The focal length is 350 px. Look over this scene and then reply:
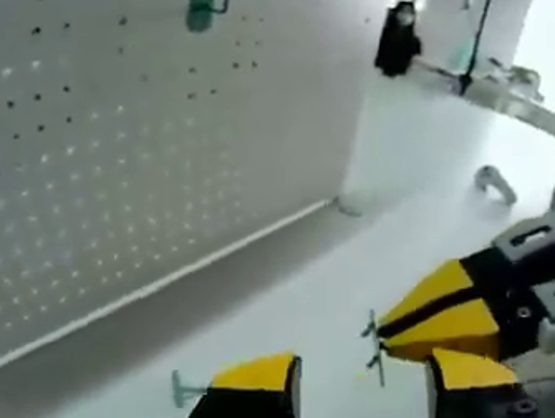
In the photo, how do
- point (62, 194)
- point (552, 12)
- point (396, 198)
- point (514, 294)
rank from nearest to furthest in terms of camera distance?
1. point (514, 294)
2. point (62, 194)
3. point (396, 198)
4. point (552, 12)

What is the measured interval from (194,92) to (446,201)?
22.47 inches

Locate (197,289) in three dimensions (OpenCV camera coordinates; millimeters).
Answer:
(-103, 100, 432)

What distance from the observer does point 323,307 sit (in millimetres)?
428

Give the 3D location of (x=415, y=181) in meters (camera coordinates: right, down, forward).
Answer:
(0.307, -0.061, 0.746)

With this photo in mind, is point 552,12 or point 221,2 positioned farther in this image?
point 552,12

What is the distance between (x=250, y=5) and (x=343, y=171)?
0.366 m

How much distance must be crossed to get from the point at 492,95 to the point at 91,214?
3364 millimetres

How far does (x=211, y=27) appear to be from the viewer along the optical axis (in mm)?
304

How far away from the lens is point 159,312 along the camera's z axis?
0.394 meters

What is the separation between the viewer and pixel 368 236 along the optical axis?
56.0cm

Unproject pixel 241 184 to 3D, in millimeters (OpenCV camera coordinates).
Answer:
(-47, -30, 452)

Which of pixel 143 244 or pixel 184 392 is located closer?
pixel 184 392

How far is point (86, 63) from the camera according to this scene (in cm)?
24.3

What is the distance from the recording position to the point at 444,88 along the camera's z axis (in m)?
1.843

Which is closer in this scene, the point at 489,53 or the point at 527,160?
the point at 527,160

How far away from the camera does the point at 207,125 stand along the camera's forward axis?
0.368 metres

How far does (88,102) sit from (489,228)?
0.697 metres

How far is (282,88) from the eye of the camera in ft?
1.361

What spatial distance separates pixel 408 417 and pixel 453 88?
2.106 metres

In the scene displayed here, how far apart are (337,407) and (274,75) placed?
1.213ft

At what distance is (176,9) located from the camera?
0.885ft

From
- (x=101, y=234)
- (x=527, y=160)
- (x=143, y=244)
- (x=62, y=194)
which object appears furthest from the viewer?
(x=527, y=160)
